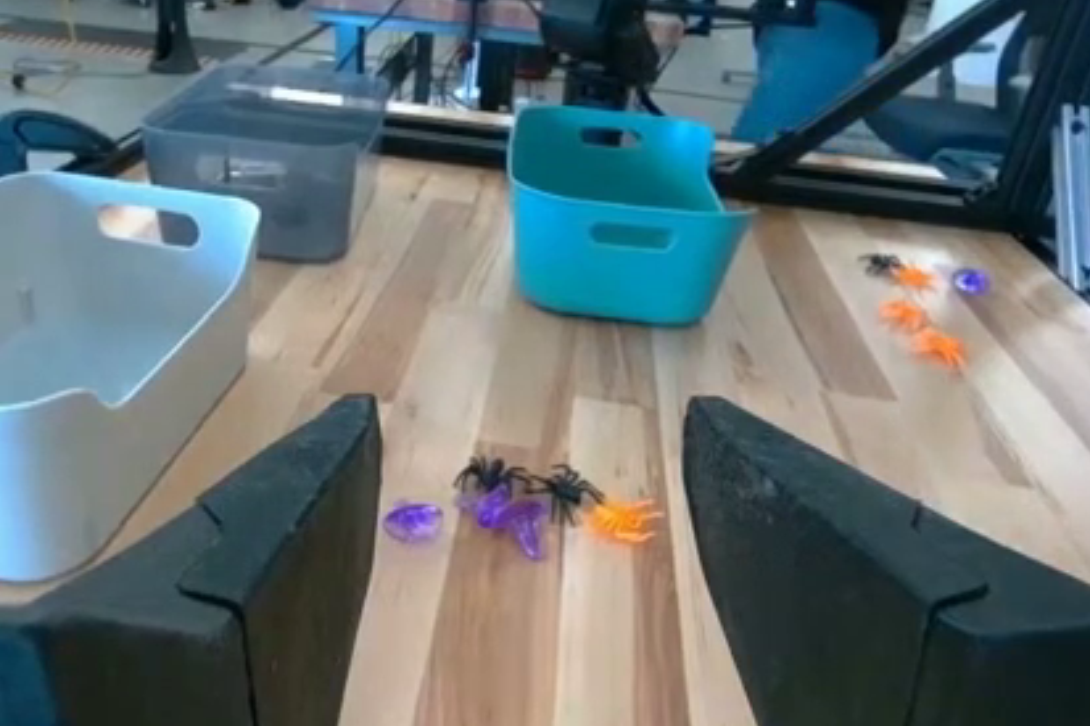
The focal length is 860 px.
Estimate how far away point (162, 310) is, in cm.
45.4
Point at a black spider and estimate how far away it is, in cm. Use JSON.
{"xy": [566, 484], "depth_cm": 37.4}
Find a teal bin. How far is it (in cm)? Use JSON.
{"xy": [629, 233], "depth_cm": 48.3}
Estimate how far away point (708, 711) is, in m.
0.28
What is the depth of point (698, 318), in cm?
52.0
